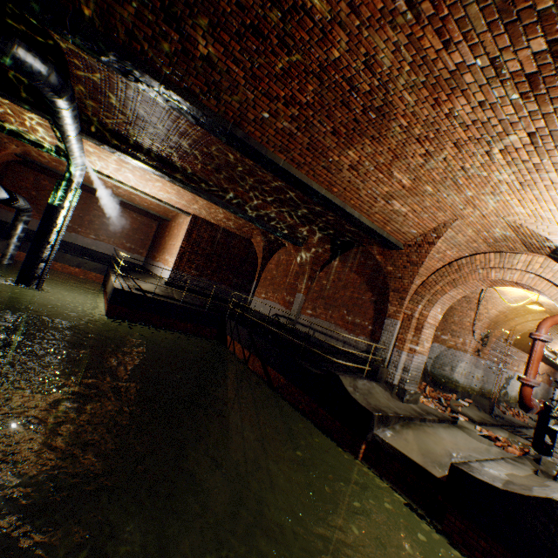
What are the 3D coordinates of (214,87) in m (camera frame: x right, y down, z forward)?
(-1.05, -3.11, 4.53)

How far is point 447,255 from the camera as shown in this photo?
7969mm

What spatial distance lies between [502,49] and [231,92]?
357cm

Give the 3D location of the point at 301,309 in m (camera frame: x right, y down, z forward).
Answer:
(1.04, 1.41, 13.08)

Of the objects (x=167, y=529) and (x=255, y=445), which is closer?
(x=167, y=529)

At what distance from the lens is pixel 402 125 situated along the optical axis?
4277 mm

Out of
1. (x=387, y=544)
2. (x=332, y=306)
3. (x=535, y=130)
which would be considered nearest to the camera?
(x=535, y=130)

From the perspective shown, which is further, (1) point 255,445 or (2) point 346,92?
(1) point 255,445

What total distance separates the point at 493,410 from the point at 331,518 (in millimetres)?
10725

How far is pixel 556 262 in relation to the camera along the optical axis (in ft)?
21.1

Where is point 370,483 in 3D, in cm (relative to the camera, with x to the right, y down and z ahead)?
(203, 450, 614)

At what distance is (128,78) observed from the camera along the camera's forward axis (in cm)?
466

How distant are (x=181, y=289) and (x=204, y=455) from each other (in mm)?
7798

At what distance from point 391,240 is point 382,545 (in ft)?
23.1

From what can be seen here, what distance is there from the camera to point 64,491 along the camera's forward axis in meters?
7.81

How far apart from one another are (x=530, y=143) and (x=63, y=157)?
15.0 m

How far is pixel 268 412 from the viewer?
30.2 ft

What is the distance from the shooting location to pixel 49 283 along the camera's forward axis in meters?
17.9

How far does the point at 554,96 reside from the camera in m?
2.87

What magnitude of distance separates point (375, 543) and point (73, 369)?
13.6m

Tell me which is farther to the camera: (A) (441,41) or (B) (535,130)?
(B) (535,130)

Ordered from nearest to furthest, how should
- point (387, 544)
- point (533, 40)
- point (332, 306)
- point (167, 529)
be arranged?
1. point (533, 40)
2. point (387, 544)
3. point (167, 529)
4. point (332, 306)

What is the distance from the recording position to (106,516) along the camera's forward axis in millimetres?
7500
